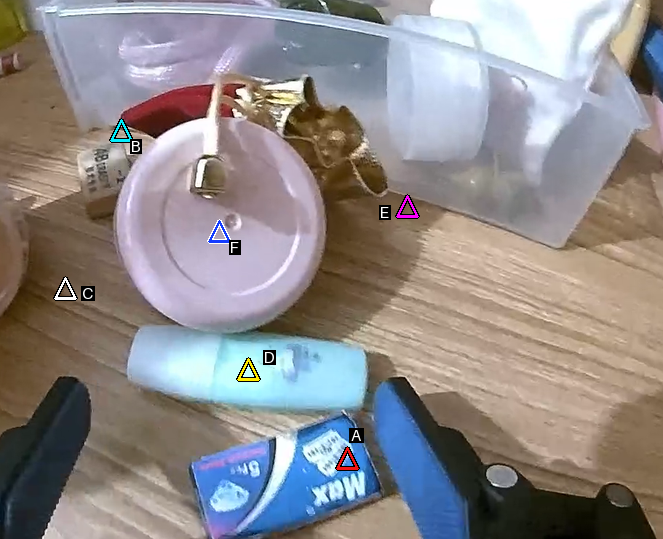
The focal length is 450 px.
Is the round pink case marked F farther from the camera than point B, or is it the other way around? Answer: Point B
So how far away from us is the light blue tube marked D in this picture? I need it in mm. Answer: About 121 millimetres
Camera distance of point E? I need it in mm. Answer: About 188 millimetres
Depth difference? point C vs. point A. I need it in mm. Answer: About 33 millimetres
